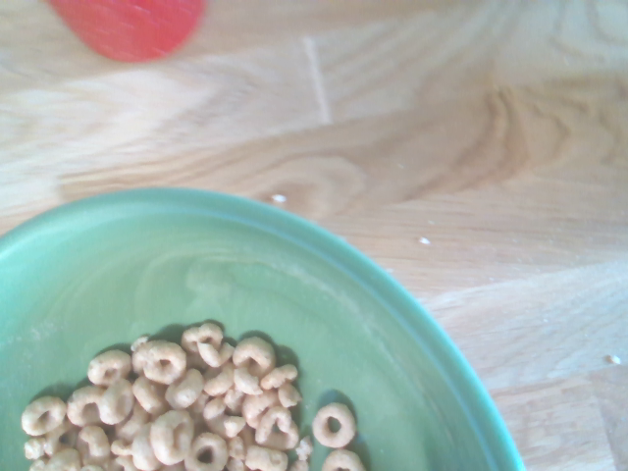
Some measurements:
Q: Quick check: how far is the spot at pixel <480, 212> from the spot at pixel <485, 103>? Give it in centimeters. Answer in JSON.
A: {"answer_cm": 5.9}
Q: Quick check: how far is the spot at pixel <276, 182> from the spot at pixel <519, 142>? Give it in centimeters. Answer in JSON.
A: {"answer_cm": 12.9}
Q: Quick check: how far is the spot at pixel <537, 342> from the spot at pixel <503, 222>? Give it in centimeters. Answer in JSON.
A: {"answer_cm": 6.2}
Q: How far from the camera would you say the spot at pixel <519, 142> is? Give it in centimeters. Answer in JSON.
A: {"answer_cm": 31.4}
